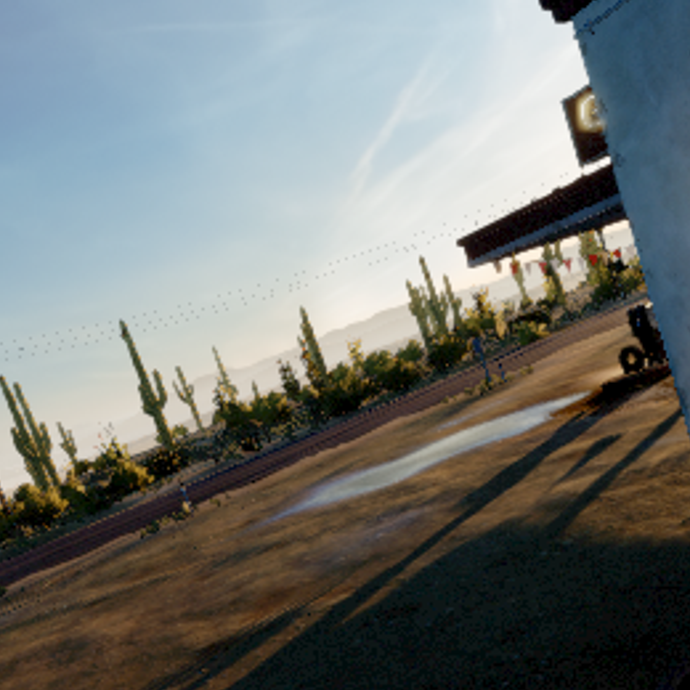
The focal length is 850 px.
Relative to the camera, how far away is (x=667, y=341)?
14.5ft

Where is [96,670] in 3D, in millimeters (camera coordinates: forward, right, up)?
(11926, -3639, -4804)

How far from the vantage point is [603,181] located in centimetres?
1834

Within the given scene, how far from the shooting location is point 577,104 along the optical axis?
2103 centimetres

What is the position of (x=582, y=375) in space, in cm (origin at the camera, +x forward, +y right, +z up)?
(2549, 716, -108)

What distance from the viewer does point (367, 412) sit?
3880cm

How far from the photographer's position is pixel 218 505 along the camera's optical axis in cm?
2443

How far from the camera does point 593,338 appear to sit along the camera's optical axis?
1382 inches

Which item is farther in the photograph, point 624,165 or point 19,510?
point 19,510

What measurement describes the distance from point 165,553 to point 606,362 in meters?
14.9

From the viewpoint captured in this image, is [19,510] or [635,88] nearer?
[635,88]

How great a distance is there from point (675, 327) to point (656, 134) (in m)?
0.93

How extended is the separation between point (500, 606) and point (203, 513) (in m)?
16.7

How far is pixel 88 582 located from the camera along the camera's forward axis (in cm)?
1981

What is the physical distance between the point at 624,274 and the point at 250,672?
54.5m

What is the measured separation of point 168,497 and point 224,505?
8.88 m

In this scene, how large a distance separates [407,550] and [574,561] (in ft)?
11.8

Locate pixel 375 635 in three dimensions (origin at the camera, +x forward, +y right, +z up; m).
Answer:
(9.22, 0.35, -3.33)

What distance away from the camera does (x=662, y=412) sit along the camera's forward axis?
51.7 ft

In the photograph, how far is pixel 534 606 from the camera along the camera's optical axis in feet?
27.1
